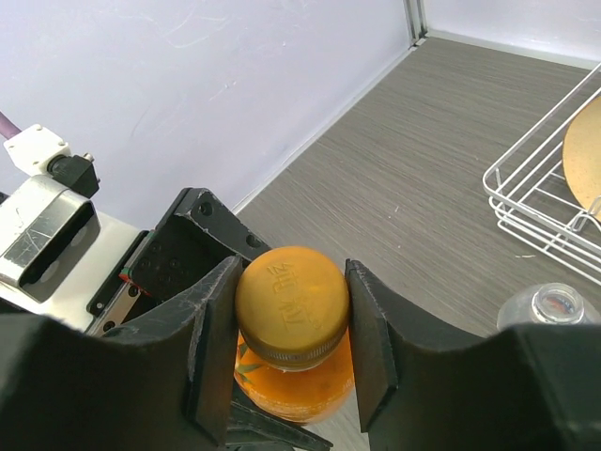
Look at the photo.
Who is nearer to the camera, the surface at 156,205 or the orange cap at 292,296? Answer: the orange cap at 292,296
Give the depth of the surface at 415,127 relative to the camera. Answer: about 64.6 cm
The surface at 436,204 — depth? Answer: about 54.8 cm
